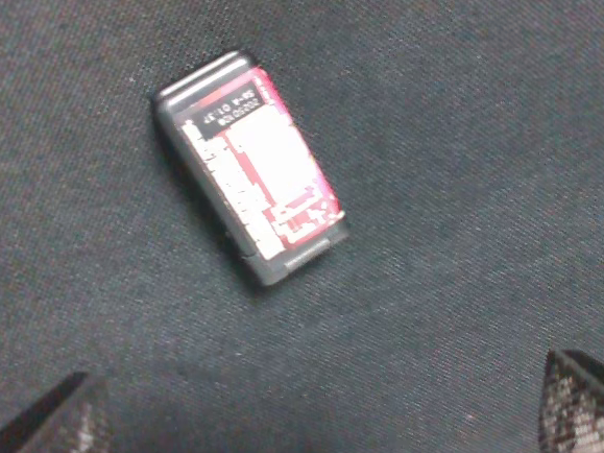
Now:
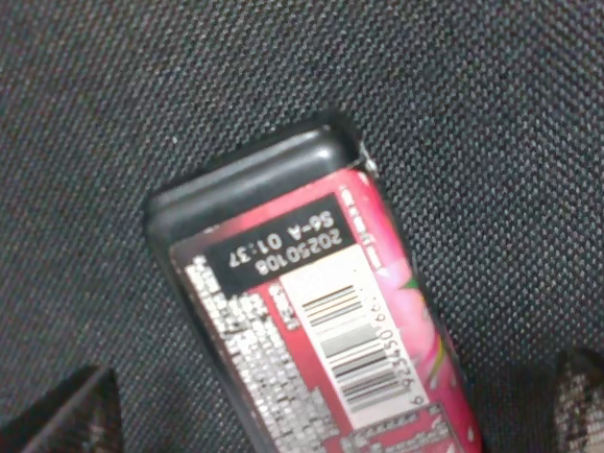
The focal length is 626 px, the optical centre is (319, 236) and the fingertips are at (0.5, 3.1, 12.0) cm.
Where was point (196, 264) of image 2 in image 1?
[187, 124]
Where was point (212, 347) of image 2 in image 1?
[200, 168]
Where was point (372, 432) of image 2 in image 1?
[286, 202]
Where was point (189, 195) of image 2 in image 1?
[178, 89]
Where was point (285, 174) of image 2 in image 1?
[226, 73]
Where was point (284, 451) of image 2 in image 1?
[243, 220]
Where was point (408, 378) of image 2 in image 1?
[299, 172]
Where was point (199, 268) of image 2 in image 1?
[189, 126]
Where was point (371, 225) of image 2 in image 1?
[271, 95]
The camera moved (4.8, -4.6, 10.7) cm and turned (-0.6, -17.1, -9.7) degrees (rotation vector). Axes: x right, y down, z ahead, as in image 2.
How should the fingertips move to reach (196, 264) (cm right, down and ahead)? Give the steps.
Same point in image 1: (187, 124)
Lens distortion: small
Corrected for the turn = (187, 124) rotated by (0.6, 17.1, 9.7) degrees = (396, 114)
Disparity in x = 396 - 196 = 200 px
Pixels from centre = 396 - 319 = 77 px
Depth = (focal length · move right - pixels from centre · move ahead) / disparity = (626 · 4.8 - 77 · 10.7) / 200 = (3004.8 - 823.9) / 200 = 2180.9 / 200 = 10.9 cm
Right of the camera = (x - centre x) · depth / focal length = (196 - 319) · 10.9 / 626 = -2.1 cm
Down from the camera = (y - centre y) · depth / focal length = (264 - 236) · 10.9 / 626 = 0.5 cm
Offset = (right, down, depth) - fingertips = (-2.1, 0.5, 10.9) - (0.5, 3.1, 12.0) = (-2.6, -2.6, -1.1) cm
Between the fingers? no
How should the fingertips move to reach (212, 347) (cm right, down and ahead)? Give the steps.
Same point in image 1: (200, 168)
Lens distortion: small
Corrected for the turn = (200, 168) rotated by (0.6, 17.1, 9.7) degrees = (401, 159)
Disparity in x = 401 - 212 = 189 px
Pixels from centre = 401 - 319 = 82 px
Depth = (focal length · move right - pixels from centre · move ahead) / disparity = (626 · 4.8 - 82 · 10.7) / 189 = (3004.8 - 877.4) / 189 = 2127.4 / 189 = 11.3 cm
Right of the camera = (x - centre x) · depth / focal length = (212 - 319) · 11.3 / 626 = -1.9 cm
Down from the camera = (y - centre y) · depth / focal length = (347 - 236) · 11.3 / 626 = 2.0 cm
Offset = (right, down, depth) - fingertips = (-1.9, 2.0, 11.3) - (0.5, 3.1, 12.0) = (-2.4, -1.1, -0.7) cm
Between the fingers? maybe
